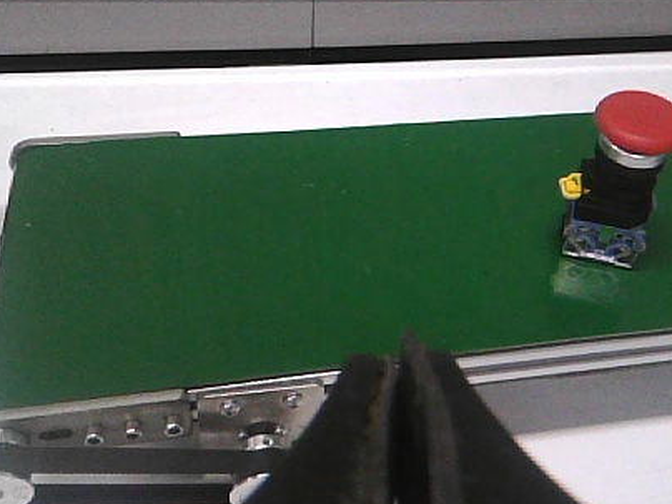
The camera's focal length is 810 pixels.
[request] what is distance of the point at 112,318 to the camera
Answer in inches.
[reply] 13.3 in
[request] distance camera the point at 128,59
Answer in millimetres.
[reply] 568 mm
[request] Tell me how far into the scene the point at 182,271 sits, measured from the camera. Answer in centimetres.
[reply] 35.5 cm
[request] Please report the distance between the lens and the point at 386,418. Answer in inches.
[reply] 3.8 in
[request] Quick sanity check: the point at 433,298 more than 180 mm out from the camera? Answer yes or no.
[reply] yes
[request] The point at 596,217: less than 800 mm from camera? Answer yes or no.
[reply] yes
